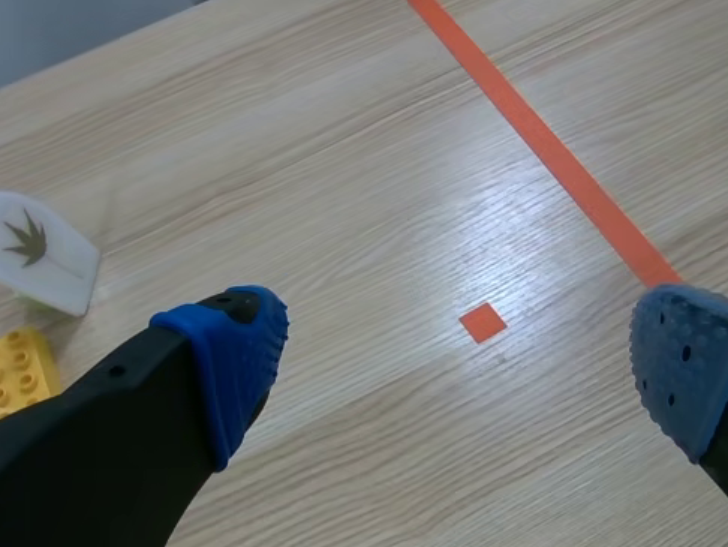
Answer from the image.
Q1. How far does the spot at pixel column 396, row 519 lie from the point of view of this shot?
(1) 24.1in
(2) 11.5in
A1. (2) 11.5in

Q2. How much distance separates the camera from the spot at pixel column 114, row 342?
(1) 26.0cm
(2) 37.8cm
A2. (2) 37.8cm

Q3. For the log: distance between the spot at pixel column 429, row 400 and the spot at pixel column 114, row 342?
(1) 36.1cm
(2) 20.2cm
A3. (2) 20.2cm

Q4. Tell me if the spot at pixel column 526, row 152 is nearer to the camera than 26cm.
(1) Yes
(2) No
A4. (2) No

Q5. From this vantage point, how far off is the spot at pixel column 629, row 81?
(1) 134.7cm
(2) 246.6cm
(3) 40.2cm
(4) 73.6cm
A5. (3) 40.2cm

